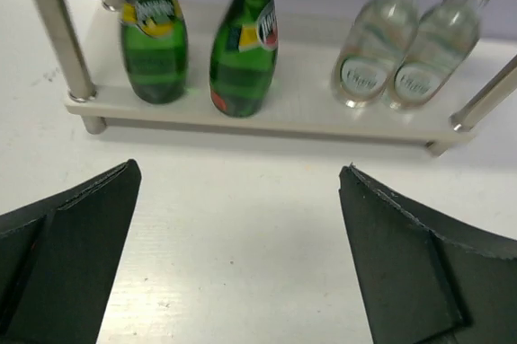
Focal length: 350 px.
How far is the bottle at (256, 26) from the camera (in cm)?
31.2
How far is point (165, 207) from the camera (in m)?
0.394
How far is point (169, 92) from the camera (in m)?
0.382
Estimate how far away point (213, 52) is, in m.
0.344
